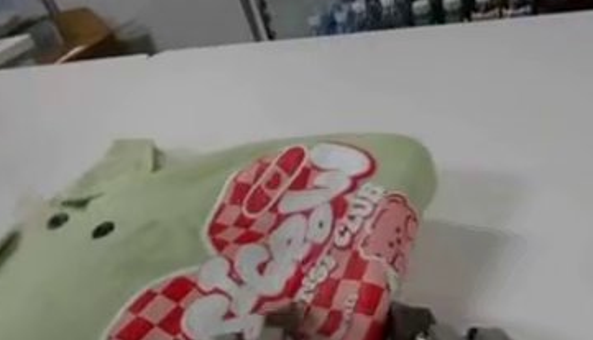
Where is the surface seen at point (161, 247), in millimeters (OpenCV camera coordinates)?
(-71, 41, 291)

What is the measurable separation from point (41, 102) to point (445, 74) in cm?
53.4

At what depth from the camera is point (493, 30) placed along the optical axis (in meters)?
0.452

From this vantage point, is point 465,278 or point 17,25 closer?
point 465,278

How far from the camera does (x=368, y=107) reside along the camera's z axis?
1.366ft

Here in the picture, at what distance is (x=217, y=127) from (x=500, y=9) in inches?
35.62

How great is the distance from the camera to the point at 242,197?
0.952 feet

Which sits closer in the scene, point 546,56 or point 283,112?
point 546,56

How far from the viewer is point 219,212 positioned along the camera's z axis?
0.953 feet

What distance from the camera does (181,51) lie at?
69.8cm

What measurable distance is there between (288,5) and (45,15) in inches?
77.62

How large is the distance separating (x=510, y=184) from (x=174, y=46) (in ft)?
8.338

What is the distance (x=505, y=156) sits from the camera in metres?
0.311

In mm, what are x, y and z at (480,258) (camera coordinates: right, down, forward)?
(89, 43, 255)

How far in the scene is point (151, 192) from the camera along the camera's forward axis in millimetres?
338

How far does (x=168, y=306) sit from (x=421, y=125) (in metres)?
0.208

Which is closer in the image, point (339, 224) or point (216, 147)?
point (339, 224)

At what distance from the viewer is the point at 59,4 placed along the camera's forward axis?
2.876m

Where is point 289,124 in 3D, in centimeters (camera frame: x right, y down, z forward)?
(-0.4, -3.6, 43.8)

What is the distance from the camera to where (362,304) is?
0.228 metres

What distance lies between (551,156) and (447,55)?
0.170 metres

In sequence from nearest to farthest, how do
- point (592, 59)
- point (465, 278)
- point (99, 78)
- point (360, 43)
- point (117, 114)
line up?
point (465, 278)
point (592, 59)
point (360, 43)
point (117, 114)
point (99, 78)

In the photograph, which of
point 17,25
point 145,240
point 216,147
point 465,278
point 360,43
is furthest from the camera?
point 17,25
